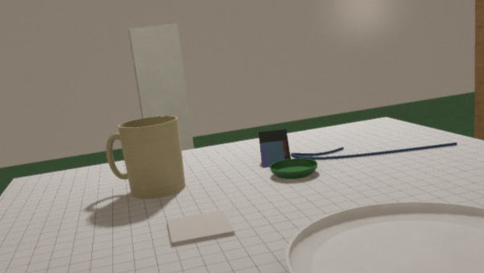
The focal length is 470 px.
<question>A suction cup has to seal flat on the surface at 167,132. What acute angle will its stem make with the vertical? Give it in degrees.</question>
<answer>89</answer>
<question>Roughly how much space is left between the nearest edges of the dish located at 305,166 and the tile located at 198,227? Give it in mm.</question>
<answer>141</answer>
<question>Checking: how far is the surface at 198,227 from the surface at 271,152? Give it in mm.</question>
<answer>283</answer>
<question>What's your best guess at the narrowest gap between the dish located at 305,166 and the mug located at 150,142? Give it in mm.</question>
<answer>135</answer>
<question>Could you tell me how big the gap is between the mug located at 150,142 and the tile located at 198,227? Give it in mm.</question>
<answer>109</answer>
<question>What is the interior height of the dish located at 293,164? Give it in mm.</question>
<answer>11</answer>
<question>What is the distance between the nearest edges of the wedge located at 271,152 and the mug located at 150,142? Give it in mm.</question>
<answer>136</answer>
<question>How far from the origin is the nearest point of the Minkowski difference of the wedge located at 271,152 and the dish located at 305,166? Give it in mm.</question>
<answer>19</answer>
